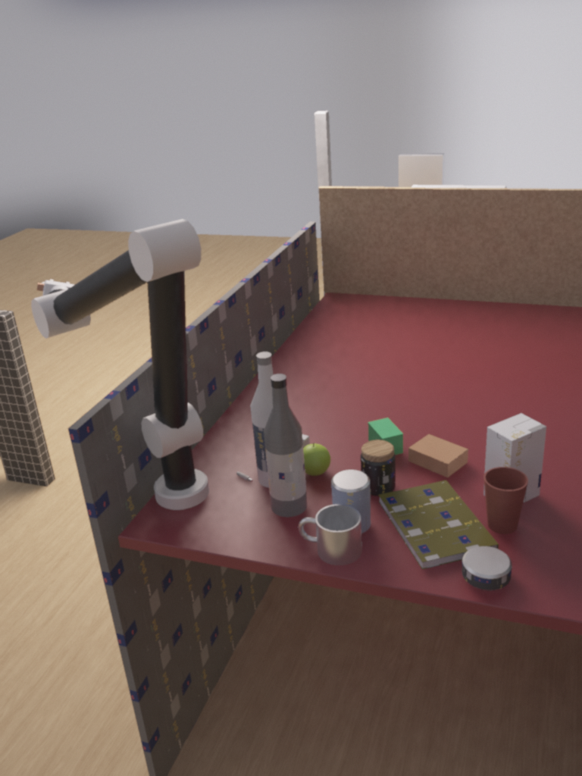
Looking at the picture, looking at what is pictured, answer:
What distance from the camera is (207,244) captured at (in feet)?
20.467

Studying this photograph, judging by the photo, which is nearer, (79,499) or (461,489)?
(461,489)

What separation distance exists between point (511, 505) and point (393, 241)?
1.340m

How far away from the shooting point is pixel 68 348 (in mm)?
4463

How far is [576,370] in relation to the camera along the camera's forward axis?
2.034m

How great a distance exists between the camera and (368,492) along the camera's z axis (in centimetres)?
145.0

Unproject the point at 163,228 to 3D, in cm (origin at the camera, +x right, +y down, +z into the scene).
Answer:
(-21.8, -27.3, 128.8)

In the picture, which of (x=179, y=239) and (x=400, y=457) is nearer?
(x=179, y=239)

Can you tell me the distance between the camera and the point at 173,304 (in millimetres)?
1349

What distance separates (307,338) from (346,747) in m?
1.163

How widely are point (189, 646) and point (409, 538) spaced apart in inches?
32.98

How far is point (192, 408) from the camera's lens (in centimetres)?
155.7

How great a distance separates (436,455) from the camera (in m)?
1.644

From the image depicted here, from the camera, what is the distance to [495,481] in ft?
4.813

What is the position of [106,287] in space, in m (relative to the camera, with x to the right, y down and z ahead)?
(-0.348, -0.190, 1.423)

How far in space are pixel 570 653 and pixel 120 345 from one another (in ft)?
10.129

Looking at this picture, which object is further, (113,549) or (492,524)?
(113,549)

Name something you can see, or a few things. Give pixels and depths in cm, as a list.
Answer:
- bottle (284,454): 147.5 cm
- jar (379,466): 154.6 cm
